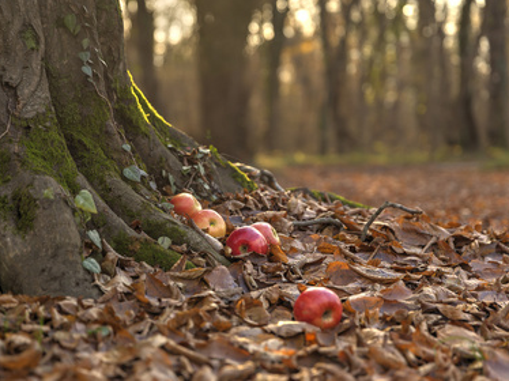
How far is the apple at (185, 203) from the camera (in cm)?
390.6
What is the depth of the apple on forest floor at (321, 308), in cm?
274.2
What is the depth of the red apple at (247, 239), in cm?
347.1
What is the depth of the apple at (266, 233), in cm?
365.0
